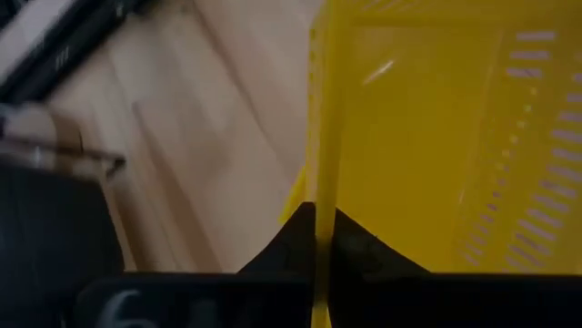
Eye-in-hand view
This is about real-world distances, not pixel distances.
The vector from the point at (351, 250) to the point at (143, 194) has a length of 34.2 centimeters.
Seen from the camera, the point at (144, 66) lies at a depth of 37.6 centimeters.
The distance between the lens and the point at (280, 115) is 30.0 centimeters.
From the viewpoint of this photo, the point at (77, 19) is 41.1 centimeters away.
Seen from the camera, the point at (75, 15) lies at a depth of 41.2 centimeters.
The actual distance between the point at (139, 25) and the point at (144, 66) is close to 6.3 centimeters.
